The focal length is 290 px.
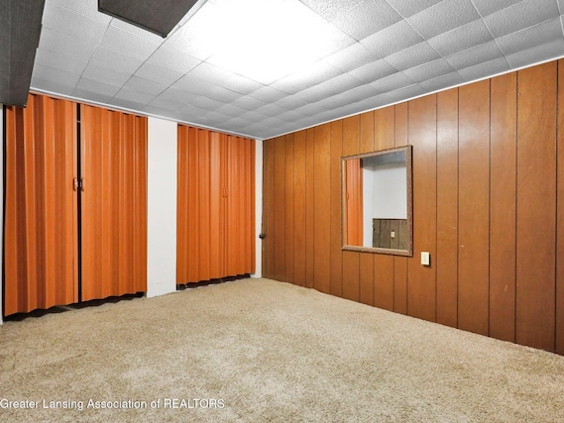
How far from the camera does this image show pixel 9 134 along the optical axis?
2665 millimetres

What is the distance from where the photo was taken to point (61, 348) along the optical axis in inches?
84.0

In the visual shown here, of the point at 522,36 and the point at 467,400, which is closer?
the point at 467,400

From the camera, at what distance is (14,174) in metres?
2.69

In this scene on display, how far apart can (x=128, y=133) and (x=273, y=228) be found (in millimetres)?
2292

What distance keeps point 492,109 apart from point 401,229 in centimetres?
130

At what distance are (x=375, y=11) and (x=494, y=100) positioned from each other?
1.44 metres

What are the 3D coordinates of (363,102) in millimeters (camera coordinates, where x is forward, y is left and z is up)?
(3020, -859, 1150)

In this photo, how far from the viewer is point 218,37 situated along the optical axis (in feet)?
6.26

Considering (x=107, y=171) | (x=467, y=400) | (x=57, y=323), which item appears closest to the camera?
(x=467, y=400)

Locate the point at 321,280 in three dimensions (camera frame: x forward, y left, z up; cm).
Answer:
(374, -52, -90)

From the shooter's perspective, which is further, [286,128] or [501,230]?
[286,128]

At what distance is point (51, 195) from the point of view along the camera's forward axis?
2863mm

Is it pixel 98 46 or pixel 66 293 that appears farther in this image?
pixel 66 293

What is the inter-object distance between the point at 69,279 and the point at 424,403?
326 cm

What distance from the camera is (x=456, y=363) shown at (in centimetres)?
194

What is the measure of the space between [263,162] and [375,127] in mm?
1996

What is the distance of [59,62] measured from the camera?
7.40ft

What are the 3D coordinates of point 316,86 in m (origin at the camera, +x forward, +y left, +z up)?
(2.66, -0.32, 1.16)

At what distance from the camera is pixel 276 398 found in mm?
1553

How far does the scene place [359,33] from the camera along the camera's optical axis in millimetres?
1848

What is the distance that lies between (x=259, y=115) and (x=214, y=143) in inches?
37.4

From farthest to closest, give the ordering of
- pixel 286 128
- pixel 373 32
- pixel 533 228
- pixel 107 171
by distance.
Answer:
pixel 286 128 → pixel 107 171 → pixel 533 228 → pixel 373 32
